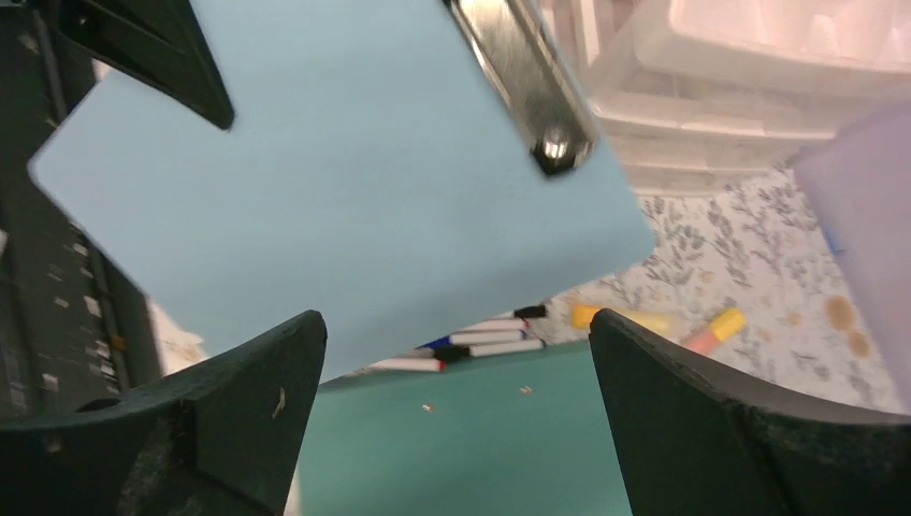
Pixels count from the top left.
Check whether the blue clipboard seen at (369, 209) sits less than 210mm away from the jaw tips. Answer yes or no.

yes

